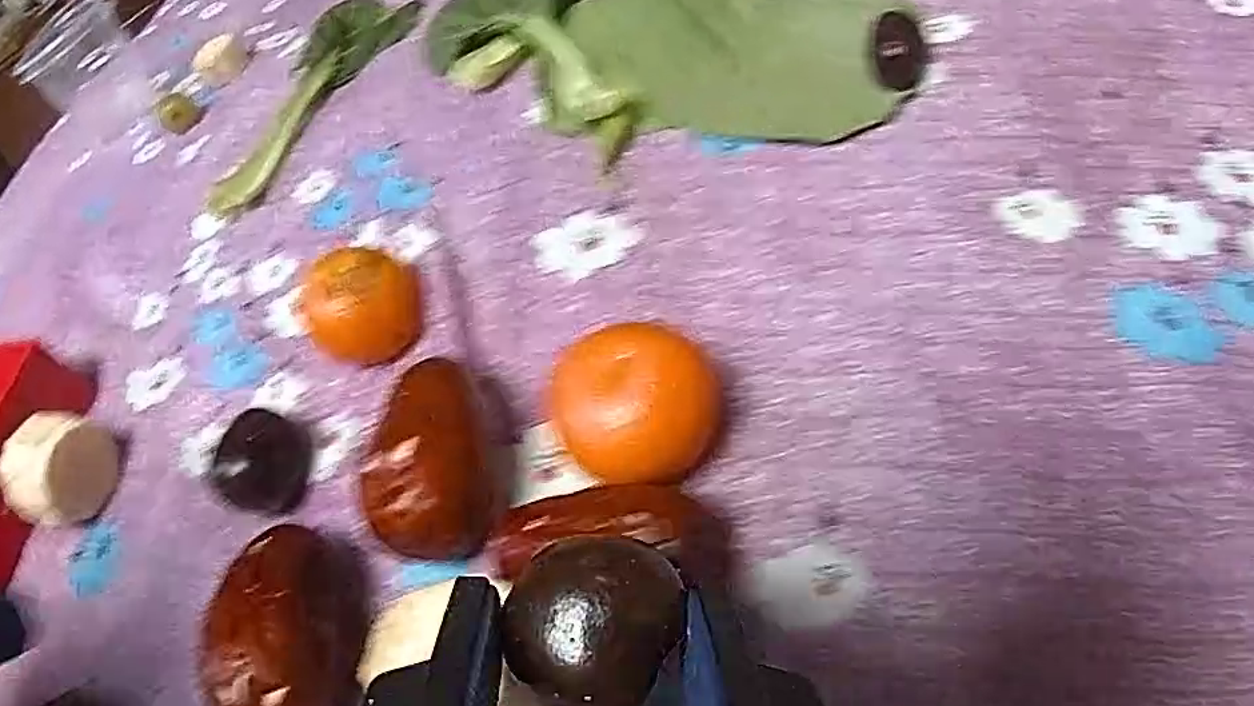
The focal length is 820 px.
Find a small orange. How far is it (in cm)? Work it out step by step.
Pixel: (635, 393)
Edge pixels: (548, 403), (721, 403)
Size in the image = 721 − 548 = 173 px
Physical size ≈ 3.3 cm
Distance = focal length × physical size / size in the image = 820 × 3.3 / 173 = 15.6 cm
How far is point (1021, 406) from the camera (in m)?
0.149
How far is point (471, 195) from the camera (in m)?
0.249
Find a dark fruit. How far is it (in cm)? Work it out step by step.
Pixel: (591, 622)
Edge pixels: (516, 583), (661, 663)
Size in the image = √((661 − 516)² + (663 − 583)²) = 166 px
Physical size ≈ 2.4 cm
Distance = focal length × physical size / size in the image = 820 × 2.4 / 166 = 11.9 cm
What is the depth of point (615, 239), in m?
0.213
